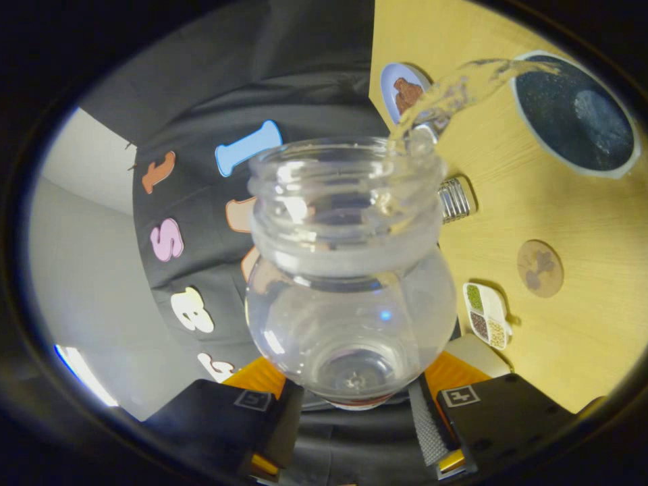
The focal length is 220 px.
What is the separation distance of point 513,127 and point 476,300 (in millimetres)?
350

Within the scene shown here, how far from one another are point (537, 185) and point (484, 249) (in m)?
0.189

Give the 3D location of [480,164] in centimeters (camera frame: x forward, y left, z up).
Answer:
(24.2, -21.9, 13.6)

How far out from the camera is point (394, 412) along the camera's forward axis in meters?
0.560

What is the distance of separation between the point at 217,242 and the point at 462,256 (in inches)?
32.00

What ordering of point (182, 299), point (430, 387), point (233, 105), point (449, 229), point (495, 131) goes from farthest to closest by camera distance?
point (182, 299) → point (233, 105) → point (449, 229) → point (495, 131) → point (430, 387)

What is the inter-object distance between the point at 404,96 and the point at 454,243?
14.46 inches

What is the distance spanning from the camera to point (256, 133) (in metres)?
0.746

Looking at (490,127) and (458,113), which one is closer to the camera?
(490,127)

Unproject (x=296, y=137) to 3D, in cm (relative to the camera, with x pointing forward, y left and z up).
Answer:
(71.5, 11.3, 43.6)

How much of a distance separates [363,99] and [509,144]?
673 millimetres

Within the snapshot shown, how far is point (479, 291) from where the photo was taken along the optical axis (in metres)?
0.318

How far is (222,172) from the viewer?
78.7 cm

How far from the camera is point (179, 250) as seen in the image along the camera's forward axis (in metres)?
0.839

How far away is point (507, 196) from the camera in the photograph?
0.210m

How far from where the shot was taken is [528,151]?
0.445 ft

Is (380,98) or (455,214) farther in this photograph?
(380,98)

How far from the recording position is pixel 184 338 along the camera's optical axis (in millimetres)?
864

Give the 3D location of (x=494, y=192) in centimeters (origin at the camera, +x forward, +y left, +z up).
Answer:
(23.6, -23.5, 8.6)

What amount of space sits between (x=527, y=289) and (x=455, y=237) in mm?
222

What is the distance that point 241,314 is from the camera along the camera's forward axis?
792 millimetres

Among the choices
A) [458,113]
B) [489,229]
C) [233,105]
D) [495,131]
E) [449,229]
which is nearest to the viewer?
[495,131]

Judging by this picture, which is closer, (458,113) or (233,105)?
(458,113)
